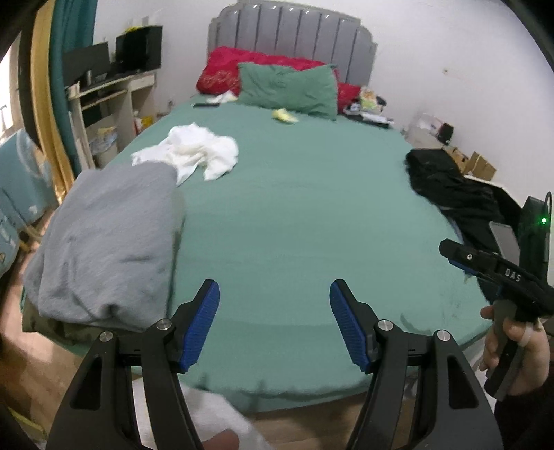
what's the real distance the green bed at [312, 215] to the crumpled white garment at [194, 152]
Roughly 34 centimeters.
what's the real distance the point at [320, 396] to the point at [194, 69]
Roughly 217 centimeters.
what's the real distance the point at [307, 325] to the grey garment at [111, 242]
Roughly 27 centimeters.
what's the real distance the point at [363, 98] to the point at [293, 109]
Roughly 59 centimeters.
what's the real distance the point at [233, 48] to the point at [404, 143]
Roughly 139 centimeters.
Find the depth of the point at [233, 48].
Roughly 116 centimeters.
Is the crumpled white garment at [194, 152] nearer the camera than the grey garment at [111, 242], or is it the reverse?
The grey garment.
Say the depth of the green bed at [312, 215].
Roughly 44 centimeters.
